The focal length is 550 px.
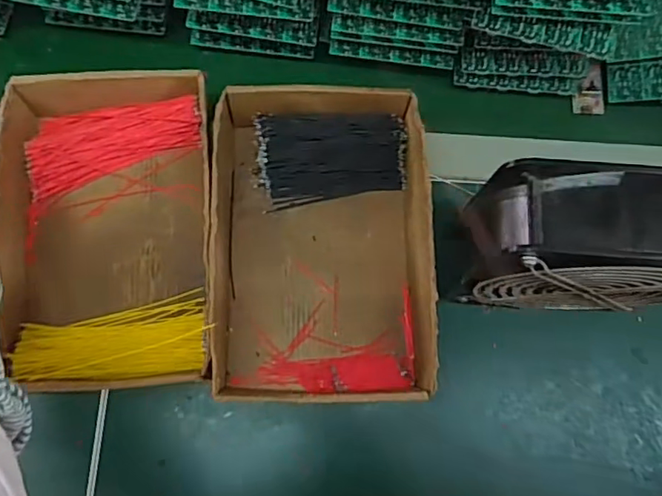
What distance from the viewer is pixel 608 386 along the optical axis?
1.355ft

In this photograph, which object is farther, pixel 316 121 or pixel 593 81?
pixel 593 81

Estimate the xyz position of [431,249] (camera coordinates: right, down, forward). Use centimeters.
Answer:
(7.1, 0.1, 38.3)

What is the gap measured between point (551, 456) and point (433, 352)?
0.133 m

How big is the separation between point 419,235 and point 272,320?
0.126 metres

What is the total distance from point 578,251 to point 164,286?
0.286m

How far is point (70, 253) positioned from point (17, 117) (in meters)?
0.109

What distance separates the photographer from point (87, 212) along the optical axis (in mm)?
420

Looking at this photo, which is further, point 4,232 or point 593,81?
point 593,81

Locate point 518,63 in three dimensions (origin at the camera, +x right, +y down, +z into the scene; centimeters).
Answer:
(15.7, -15.5, 46.0)

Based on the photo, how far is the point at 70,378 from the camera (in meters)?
0.365

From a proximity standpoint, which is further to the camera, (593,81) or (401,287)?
(593,81)

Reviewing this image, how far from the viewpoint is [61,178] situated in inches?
16.51

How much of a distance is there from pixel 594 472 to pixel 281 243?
0.938 ft

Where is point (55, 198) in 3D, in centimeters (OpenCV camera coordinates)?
(-21.3, -3.8, 41.8)

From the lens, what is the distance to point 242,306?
1.331ft

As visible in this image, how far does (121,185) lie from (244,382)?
0.183 metres

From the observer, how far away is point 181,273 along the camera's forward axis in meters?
0.413

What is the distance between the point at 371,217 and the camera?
43.0 centimetres

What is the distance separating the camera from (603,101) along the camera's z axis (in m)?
0.474

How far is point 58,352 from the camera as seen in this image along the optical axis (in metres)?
0.376
